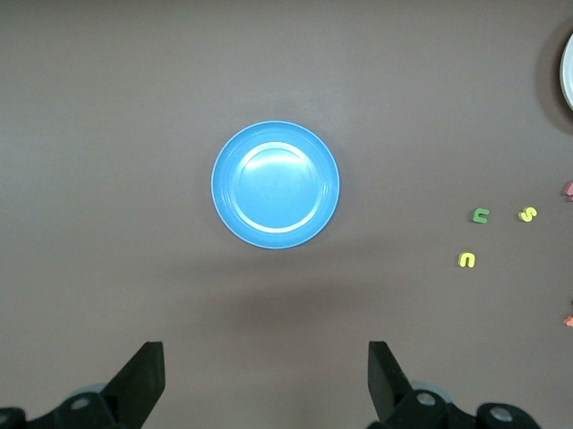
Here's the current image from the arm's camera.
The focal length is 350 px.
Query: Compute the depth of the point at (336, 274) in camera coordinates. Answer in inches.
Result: approx. 22.7 inches
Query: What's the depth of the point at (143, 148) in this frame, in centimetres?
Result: approx. 54.8 centimetres
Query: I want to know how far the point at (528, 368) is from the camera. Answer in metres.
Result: approx. 0.600 metres
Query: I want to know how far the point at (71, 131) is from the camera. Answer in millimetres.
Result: approx. 544 millimetres
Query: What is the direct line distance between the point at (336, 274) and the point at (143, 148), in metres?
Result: approx. 0.371 metres
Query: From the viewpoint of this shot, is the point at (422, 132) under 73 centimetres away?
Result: yes
